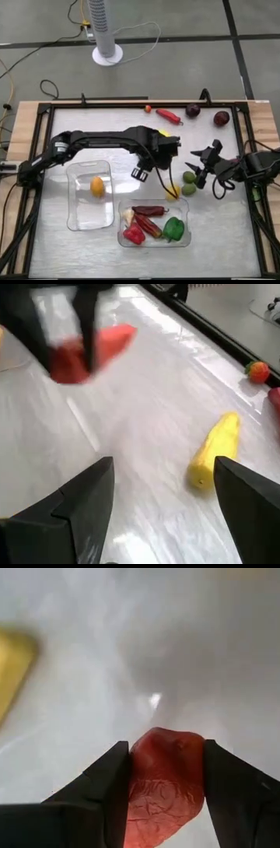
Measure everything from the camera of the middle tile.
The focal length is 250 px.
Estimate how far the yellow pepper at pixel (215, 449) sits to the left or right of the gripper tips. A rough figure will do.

Right: 7 cm.

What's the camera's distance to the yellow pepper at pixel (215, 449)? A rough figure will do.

26 cm.

